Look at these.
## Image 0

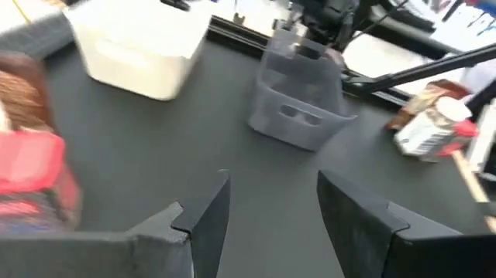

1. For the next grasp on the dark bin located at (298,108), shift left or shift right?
right
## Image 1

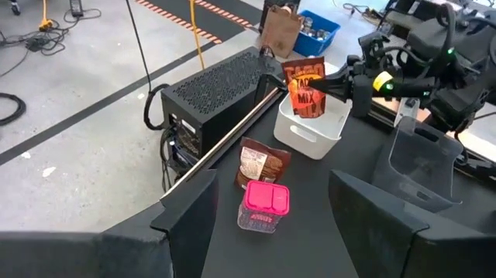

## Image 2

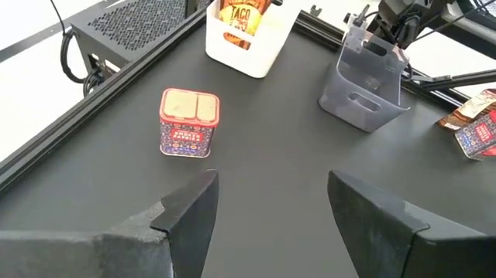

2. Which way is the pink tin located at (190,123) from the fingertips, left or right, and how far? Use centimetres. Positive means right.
-7.7
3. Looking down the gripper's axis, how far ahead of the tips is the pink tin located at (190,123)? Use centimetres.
17.3
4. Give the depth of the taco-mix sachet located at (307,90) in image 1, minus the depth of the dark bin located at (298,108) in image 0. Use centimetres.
16.6
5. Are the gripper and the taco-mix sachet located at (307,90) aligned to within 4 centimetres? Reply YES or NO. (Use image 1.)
NO
